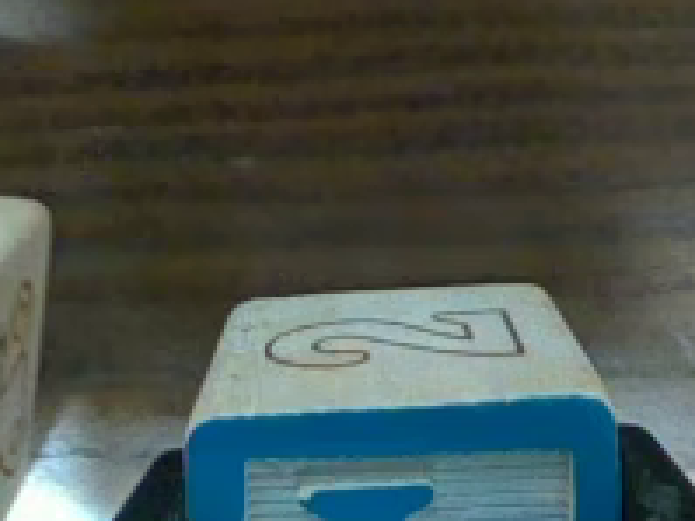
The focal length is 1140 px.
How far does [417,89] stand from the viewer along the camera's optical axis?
0.10 meters

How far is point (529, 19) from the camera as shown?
0.329 ft

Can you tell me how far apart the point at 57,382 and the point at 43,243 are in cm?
1.5

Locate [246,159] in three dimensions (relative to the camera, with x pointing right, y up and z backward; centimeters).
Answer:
(-0.9, 0.9, -10.4)

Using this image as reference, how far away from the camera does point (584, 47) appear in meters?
0.10

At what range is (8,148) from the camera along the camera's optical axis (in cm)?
10.3

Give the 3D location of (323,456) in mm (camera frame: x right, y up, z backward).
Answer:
(-2, -13, -77)

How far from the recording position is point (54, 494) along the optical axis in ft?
0.37

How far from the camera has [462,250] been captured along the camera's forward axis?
0.350ft

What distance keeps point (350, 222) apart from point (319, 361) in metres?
0.02

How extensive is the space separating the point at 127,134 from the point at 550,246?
0.04 metres

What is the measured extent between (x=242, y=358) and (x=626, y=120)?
4.2 cm

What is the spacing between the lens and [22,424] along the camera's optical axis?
0.10 m

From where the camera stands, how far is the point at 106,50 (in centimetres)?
10.1

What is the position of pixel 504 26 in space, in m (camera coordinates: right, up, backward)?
(0.014, 0.021, -0.100)

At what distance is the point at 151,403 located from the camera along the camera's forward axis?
4.36 inches

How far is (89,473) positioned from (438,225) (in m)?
0.04
